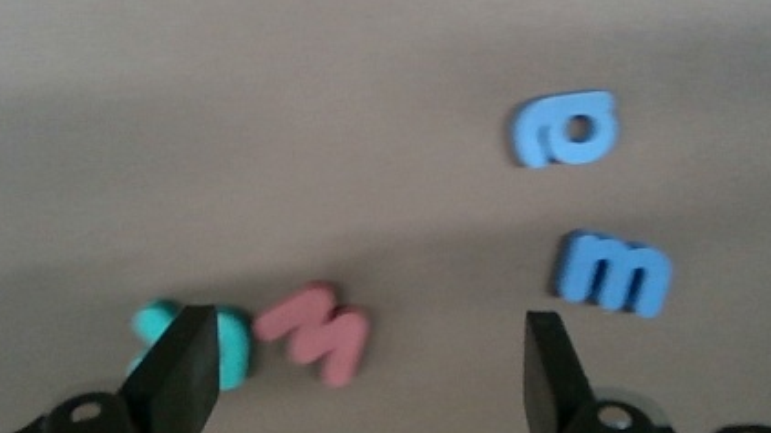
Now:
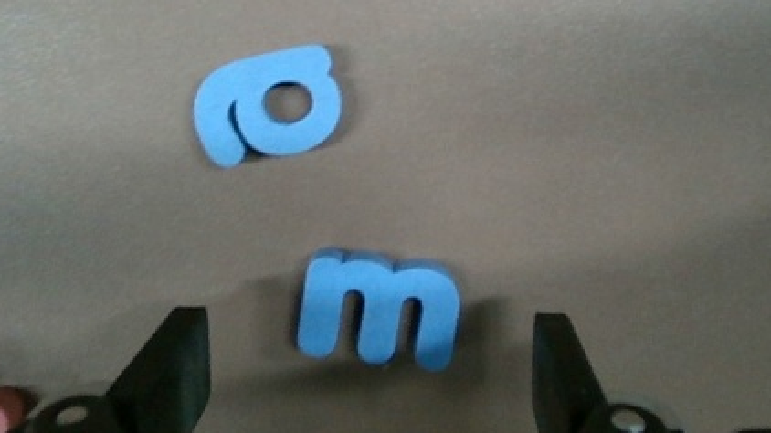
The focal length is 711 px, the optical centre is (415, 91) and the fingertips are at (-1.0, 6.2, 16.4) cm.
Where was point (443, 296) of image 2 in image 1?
[661, 269]
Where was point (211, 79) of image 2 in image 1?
[530, 107]
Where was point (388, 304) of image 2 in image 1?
[624, 270]
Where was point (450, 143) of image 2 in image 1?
[681, 166]
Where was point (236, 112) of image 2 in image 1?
[545, 132]
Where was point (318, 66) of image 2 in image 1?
[605, 106]
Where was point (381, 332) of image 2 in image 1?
[616, 288]
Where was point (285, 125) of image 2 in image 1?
[576, 144]
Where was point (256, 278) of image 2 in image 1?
[538, 244]
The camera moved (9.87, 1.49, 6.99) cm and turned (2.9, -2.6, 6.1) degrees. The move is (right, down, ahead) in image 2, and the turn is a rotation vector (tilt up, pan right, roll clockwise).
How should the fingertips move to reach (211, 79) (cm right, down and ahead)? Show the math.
Match in image 1: (530, 107)
Lens distortion: small
Without the rotation = (530, 107) rotated by (-2.9, 2.6, -6.1) degrees = (567, 129)
Shift in x = 567 - 211 = 356 px
Pixels from centre = 567 - 415 = 152 px
Depth = (focal length * move right - pixels from centre * move ahead) / shift = (711 * 9.87 - 152 * 6.99) / 356 = (7017.57 - 1062.48) / 356 = 5955.09 / 356 = 16.7 cm
Right of the camera = (x - centre x) * depth / focal length = (211 - 415) * 16.7 / 711 = -4.8 cm
Down from the camera = (y - centre y) * depth / focal length = (79 - 91) * 16.7 / 711 = -0.3 cm
From the fingertips = (right, down, depth) - fingertips = (-4.8, -0.3, 16.7) - (-1.0, 6.2, 16.4) = (-3.8, -6.5, 0.3) cm
Between the fingers? no
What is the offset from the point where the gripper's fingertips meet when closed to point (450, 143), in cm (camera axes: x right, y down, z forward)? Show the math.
Match in image 1: (681, 166)
Lens distortion: small
Without the rotation = (681, 166) rotated by (-2.9, 2.6, -6.1) degrees = (729, 173)
Shift in x = 729 - 450 = 279 px
Pixels from centre = 729 - 415 = 314 px
Depth = (focal length * move right - pixels from centre * move ahead) / shift = (711 * 9.87 - 314 * 6.99) / 279 = (7017.57 - 2194.86) / 279 = 4822.71 / 279 = 17.3 cm
Right of the camera = (x - centre x) * depth / focal length = (450 - 415) * 17.3 / 711 = 0.9 cm
Down from the camera = (y - centre y) * depth / focal length = (143 - 91) * 17.3 / 711 = 1.3 cm
From the fingertips = (right, down, depth) - fingertips = (0.9, 1.3, 17.3) - (-1.0, 6.2, 16.4) = (1.9, -4.9, 0.9) cm
Between the fingers? no
